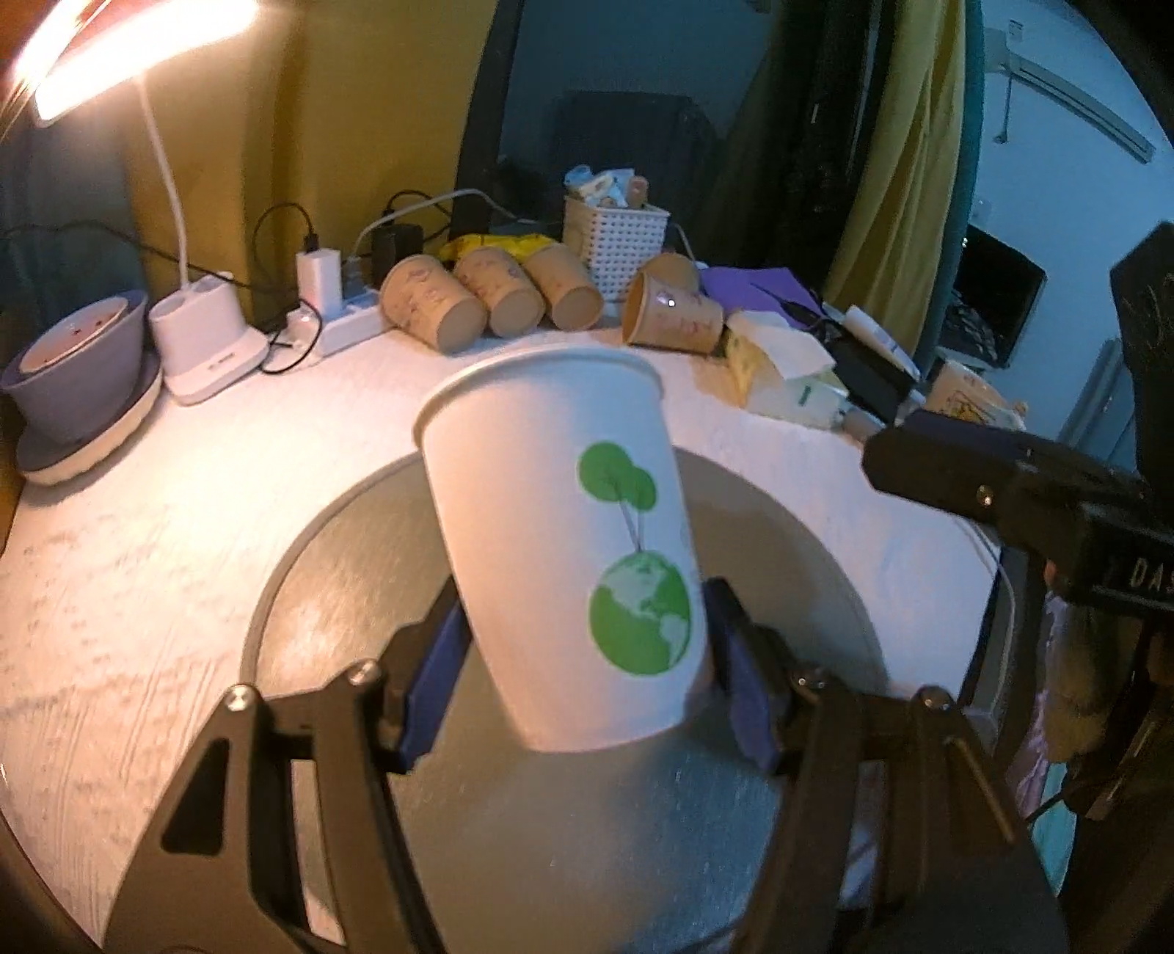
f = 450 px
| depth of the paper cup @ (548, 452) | 9.1 cm |
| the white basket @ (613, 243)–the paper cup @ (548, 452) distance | 44.6 cm |
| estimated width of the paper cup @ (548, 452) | 5.5 cm |
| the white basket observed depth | 45.5 cm |
